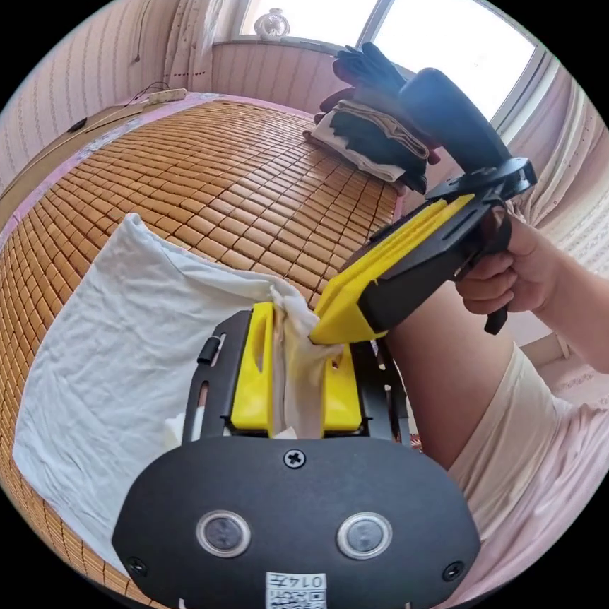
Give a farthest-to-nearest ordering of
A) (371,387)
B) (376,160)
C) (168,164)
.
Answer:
(376,160)
(168,164)
(371,387)

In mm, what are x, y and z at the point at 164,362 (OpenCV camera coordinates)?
(-136, 57, 162)

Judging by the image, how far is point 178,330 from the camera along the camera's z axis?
0.584ft

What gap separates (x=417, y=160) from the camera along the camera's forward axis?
333 millimetres

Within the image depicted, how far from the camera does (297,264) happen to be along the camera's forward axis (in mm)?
255

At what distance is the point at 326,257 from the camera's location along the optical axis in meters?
0.273

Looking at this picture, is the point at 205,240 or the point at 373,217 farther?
the point at 373,217

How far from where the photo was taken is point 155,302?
0.593 ft

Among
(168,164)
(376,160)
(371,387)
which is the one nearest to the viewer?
(371,387)

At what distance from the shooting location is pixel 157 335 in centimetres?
16.9

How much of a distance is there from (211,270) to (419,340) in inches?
11.07

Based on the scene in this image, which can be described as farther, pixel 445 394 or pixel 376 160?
pixel 376 160

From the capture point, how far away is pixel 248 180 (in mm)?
308

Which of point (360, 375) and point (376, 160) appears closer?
point (360, 375)

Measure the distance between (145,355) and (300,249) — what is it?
0.747ft

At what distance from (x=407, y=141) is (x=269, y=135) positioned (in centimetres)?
35.4

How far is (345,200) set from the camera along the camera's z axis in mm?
350

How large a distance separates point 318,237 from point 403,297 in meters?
0.244

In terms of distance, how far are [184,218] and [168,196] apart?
0.074m

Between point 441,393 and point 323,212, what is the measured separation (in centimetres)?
32.6

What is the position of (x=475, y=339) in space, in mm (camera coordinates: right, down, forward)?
(214, 44, 194)

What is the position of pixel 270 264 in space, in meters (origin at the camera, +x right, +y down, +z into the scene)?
(-0.043, -0.050, 0.244)

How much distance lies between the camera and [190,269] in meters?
0.197
